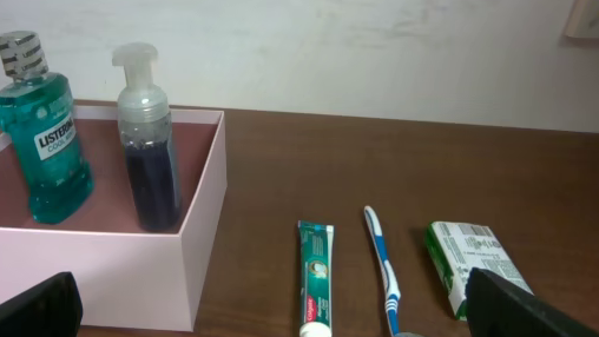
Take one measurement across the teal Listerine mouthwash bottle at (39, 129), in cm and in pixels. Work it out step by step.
Actual span ≈ 17.5 cm
Endpoints: (13, 32), (64, 218)
Span in the image = √((64 − 13)² + (218 − 32)²) = 193 px
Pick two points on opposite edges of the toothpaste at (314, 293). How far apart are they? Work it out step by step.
Actual span ≈ 2.2 cm
Endpoints: (301, 293), (330, 293)
Span in the image = 330 − 301 = 29 px
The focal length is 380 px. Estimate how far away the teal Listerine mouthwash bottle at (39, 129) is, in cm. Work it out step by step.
Distance = focal length × actual span ÷ span in the image = 380 × 17.5 ÷ 193 = 34.5 cm
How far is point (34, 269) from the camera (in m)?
0.248
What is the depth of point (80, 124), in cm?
40.5
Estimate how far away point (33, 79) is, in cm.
32.2
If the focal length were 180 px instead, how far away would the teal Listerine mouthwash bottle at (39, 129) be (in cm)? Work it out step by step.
Distance = focal length × actual span ÷ span in the image = 180 × 17.5 ÷ 193 = 16.3 cm
